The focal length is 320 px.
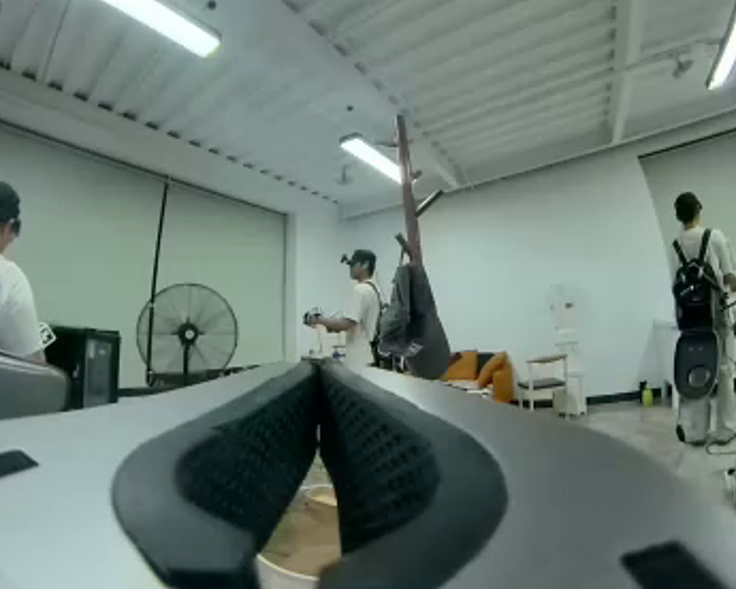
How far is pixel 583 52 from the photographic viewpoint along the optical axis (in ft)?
8.14

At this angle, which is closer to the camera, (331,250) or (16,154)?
(16,154)

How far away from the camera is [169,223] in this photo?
3.89 m

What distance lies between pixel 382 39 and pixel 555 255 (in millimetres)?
3800

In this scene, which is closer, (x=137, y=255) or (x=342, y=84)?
(x=342, y=84)

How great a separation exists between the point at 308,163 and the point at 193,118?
1.92m

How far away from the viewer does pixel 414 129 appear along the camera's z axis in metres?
3.67

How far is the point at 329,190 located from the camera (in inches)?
228.89

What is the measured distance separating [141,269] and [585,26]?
574.6 centimetres

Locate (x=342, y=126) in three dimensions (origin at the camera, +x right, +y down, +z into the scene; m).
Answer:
(-0.281, -2.077, 3.663)

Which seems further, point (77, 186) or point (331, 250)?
point (331, 250)

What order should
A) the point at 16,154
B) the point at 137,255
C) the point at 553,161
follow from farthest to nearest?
the point at 553,161 > the point at 137,255 > the point at 16,154

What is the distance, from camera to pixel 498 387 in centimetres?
426.3

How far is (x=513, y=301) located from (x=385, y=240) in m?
2.51

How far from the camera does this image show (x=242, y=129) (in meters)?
3.46

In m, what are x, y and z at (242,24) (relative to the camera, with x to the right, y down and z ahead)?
(-0.985, -2.150, 1.872)

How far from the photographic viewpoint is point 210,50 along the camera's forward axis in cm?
167.8

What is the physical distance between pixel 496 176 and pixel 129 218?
5427mm

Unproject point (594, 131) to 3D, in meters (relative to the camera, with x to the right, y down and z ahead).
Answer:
(3.442, -2.140, 3.965)

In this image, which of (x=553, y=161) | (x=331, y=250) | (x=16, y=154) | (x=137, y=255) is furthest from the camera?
(x=331, y=250)

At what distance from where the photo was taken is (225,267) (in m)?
4.74

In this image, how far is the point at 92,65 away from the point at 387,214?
524.0 cm

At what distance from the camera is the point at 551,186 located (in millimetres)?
4487
